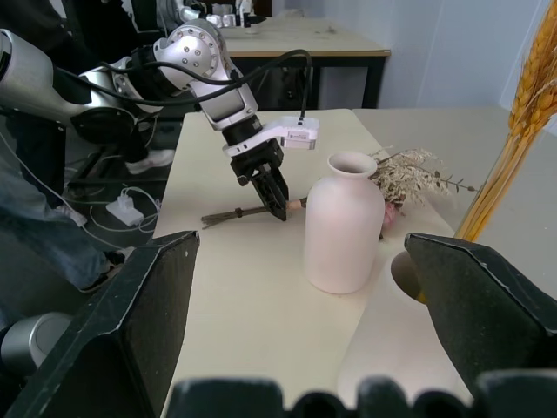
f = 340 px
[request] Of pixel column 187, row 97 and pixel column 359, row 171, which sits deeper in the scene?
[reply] pixel column 187, row 97
